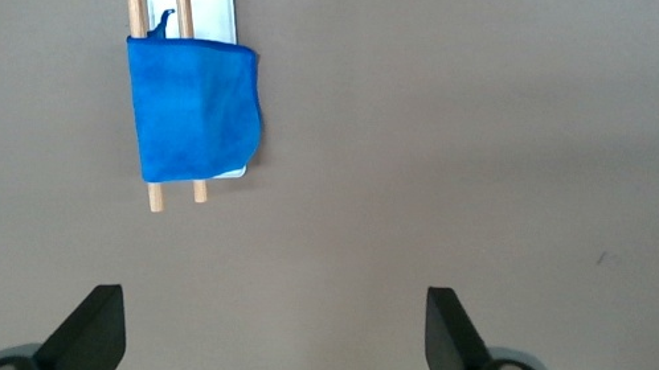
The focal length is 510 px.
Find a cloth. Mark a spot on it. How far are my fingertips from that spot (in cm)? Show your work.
Where the fingertips would meet: at (274, 318), depth ≈ 16.4 cm
Cloth: at (195, 98), depth ≈ 54.4 cm
Ahead = object depth - fingertip depth = 54.4 - 16.4 = 38.0 cm
Right of the fingertips ≈ -10.8 cm
Down from the fingertips ≈ -9.0 cm
Total distance = sqrt(ahead^2 + right^2 + down^2) = sqrt(38.0^2 + (-10.8)^2 + (-9.0)^2) = 40.5 cm
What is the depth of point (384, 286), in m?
0.678
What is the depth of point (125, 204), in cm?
69.0
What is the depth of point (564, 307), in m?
0.662
